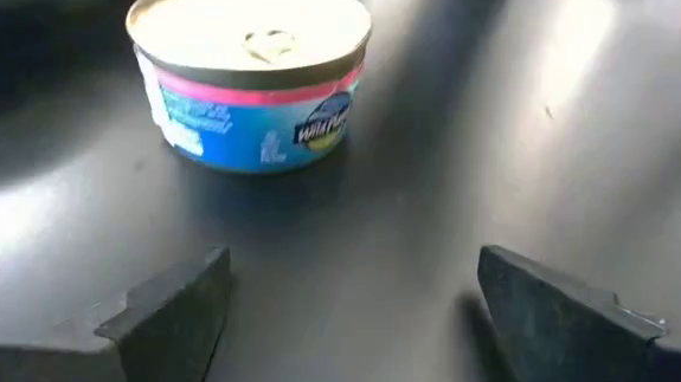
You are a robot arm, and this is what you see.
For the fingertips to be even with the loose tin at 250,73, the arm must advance 0.02 m.
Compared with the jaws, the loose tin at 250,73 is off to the left.
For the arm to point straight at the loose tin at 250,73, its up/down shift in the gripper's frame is 0.05 m up.
